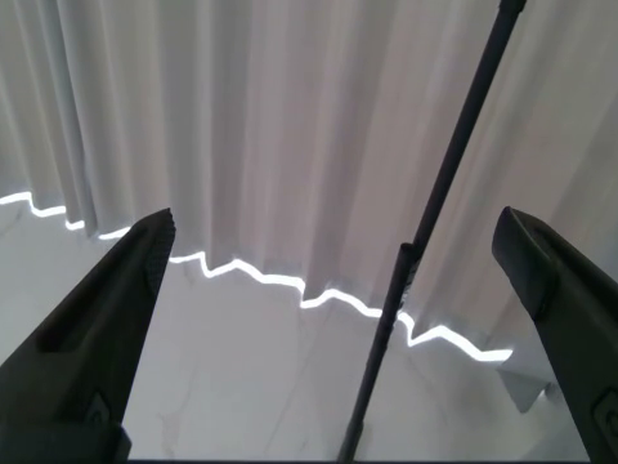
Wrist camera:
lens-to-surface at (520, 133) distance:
108 cm
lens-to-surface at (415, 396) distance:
128 cm
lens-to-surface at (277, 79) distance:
118 cm
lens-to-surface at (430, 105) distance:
109 cm
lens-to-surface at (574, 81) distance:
97 cm
